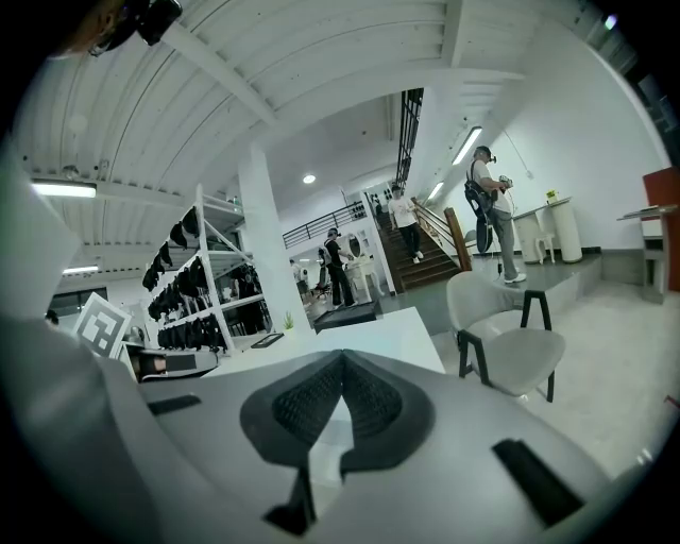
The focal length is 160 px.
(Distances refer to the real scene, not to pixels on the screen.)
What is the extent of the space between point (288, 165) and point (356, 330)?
25.569 ft

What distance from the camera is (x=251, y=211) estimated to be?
1.382 metres

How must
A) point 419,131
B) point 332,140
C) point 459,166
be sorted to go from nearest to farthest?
1. point 419,131
2. point 459,166
3. point 332,140

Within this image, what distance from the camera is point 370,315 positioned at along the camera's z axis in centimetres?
53.3

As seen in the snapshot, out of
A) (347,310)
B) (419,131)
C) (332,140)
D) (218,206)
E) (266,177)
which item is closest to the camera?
(347,310)

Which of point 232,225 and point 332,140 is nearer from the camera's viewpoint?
point 232,225

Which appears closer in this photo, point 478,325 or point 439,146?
point 478,325

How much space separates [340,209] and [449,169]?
5319 mm

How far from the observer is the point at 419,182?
13.641 ft

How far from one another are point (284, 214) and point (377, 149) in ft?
19.111

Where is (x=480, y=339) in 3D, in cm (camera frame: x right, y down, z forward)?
(50.6, 24.5, 45.5)

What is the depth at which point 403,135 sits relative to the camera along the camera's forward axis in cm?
356.3

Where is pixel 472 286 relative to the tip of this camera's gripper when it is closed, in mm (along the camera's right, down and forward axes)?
(725, 22, 640)

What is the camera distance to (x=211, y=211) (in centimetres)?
119.7

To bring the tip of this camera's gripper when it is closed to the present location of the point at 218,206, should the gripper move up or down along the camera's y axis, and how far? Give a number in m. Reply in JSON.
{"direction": "up", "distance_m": 0.671}

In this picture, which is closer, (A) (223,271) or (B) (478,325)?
(B) (478,325)

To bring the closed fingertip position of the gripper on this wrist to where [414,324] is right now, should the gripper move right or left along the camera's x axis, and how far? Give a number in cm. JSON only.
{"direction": "right", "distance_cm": 24.0}

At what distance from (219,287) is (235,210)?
659.1cm

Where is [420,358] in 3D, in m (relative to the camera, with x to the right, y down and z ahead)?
(0.167, 0.185, 0.302)

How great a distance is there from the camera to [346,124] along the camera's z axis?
4.750 meters

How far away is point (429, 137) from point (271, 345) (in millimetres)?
3871

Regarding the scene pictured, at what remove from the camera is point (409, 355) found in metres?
0.327

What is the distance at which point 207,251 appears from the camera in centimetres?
98.6

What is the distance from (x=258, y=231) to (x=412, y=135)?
4.198 m

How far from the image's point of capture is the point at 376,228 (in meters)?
3.129

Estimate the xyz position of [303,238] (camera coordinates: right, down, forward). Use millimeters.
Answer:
(-2070, -1793, 8095)

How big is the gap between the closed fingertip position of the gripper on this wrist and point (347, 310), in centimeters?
58.5
